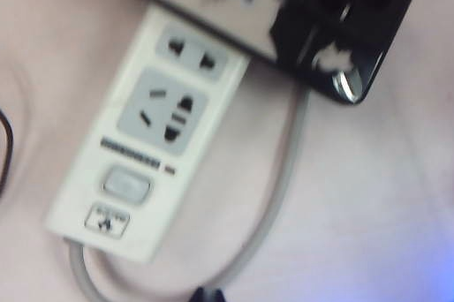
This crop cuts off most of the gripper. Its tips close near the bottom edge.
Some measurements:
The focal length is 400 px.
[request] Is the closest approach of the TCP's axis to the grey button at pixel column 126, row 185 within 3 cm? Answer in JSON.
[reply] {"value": false}
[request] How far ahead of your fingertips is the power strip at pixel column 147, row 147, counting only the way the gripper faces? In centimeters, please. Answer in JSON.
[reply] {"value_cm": 10.2}
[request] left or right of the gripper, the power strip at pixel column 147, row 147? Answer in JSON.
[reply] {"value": "left"}
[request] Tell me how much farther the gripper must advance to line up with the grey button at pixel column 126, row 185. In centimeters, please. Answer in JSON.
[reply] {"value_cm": 9.2}
